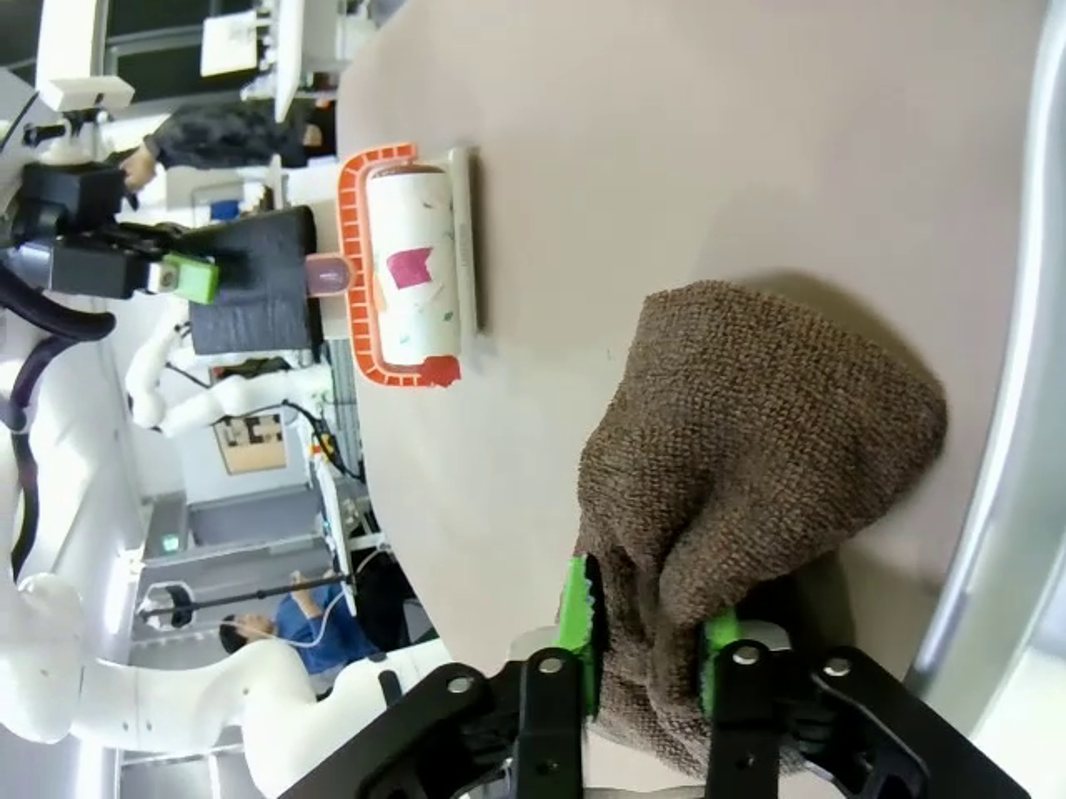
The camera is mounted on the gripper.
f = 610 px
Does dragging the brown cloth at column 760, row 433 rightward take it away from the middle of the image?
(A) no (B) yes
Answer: B
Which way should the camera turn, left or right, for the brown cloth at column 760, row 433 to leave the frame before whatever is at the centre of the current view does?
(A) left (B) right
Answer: A
